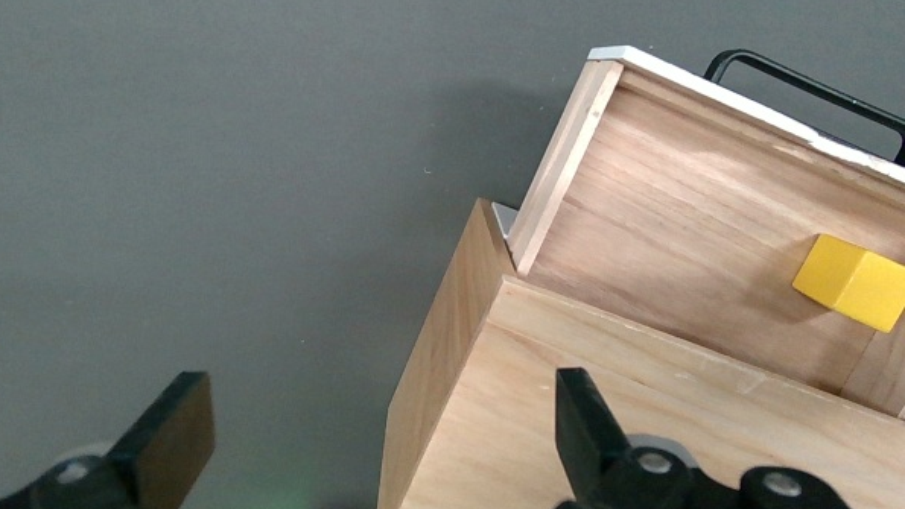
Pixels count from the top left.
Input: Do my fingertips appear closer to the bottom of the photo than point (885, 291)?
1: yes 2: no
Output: 1: yes
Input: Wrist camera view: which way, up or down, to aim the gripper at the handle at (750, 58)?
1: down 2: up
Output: 2: up
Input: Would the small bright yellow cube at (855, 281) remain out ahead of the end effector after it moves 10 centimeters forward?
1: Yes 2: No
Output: 1: Yes
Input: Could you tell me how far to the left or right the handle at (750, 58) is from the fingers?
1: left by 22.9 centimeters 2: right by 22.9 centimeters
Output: 2: right by 22.9 centimeters
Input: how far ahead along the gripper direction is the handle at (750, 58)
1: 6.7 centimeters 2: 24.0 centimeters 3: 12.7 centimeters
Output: 2: 24.0 centimeters
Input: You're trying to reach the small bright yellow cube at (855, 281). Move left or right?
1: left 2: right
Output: 2: right
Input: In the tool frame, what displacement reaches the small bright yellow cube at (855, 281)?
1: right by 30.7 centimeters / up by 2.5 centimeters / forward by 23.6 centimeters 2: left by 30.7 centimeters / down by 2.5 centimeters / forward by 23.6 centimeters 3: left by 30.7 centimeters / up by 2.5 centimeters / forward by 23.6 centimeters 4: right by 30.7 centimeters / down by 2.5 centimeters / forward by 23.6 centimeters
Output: 4: right by 30.7 centimeters / down by 2.5 centimeters / forward by 23.6 centimeters
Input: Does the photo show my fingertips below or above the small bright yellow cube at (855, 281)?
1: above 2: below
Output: 2: below
